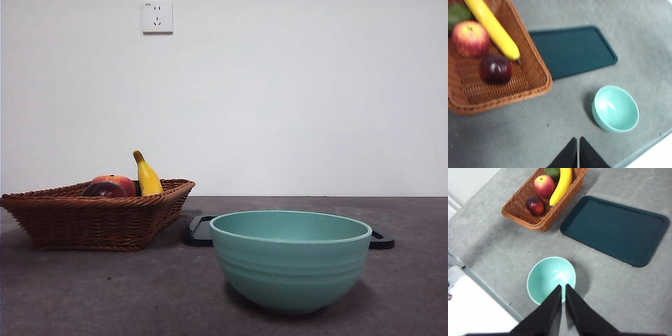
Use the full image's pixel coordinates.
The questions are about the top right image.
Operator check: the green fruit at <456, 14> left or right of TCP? Left for the green fruit at <456, 14>.
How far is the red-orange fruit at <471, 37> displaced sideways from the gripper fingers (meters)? 0.211 meters left, roughly.
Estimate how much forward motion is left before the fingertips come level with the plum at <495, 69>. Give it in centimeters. Estimated 24.6 centimeters.
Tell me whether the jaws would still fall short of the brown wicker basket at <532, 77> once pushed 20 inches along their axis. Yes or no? No.
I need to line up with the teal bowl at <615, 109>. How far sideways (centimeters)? Best guess: 9.9 centimeters right.
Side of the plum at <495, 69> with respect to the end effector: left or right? Confirmed: left.
